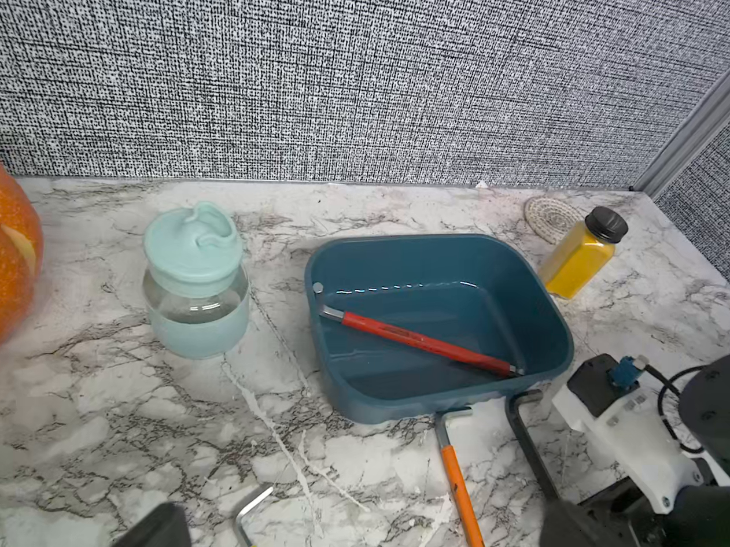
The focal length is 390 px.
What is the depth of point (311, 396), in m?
0.337
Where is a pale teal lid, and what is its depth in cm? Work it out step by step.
Location: (193, 244)
Edge pixels: (182, 208), (206, 296)
Span in pixels = √((206 − 182)² + (296 − 208)²) = 91 px
Physical span ≈ 6.2 cm
Distance = focal length × physical span / span in pixels = 390 × 6.2 / 91 = 26.6 cm
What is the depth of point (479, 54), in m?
0.485
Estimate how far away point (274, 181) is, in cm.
52.5
